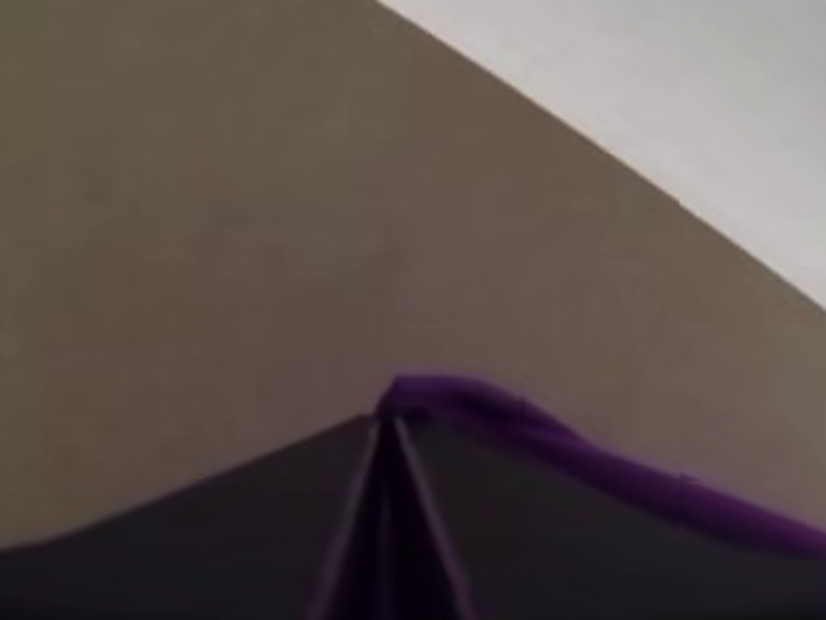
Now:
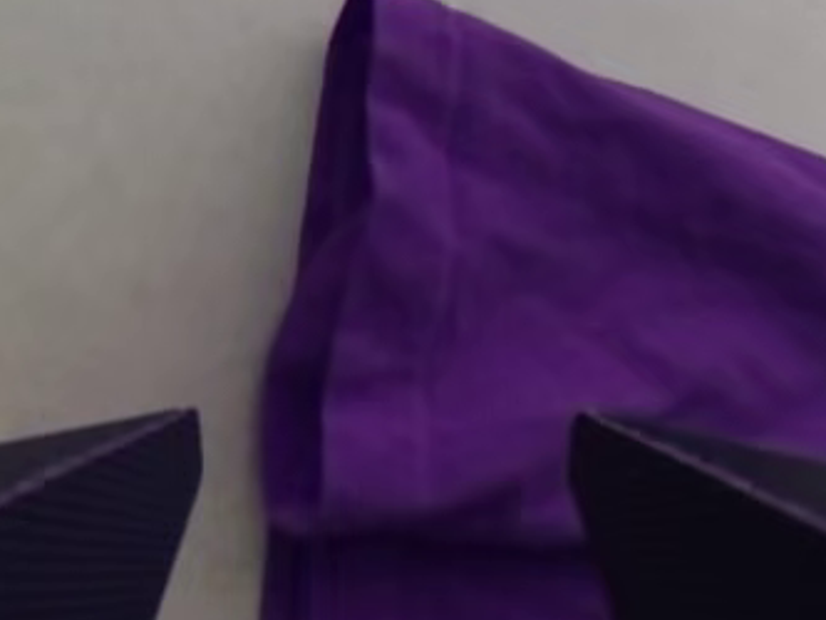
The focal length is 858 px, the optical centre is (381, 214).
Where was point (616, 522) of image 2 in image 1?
on the gripper
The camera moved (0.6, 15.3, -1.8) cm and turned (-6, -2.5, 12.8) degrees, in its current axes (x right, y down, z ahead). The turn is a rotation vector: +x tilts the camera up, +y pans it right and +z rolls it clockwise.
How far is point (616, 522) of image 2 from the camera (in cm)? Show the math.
Same point in image 1: it moves with the camera, so can't triangulate
Estimated depth ≈ 9.0 cm
